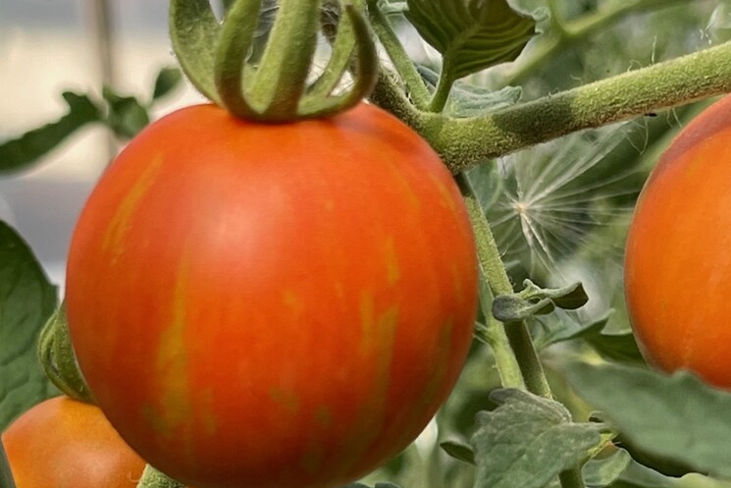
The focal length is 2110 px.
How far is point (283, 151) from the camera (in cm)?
28.0
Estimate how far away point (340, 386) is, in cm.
27.9
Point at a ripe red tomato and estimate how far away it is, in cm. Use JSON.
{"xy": [271, 297], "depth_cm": 27.6}
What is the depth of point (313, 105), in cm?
28.8
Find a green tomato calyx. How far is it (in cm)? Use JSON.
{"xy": [285, 45], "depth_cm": 28.5}
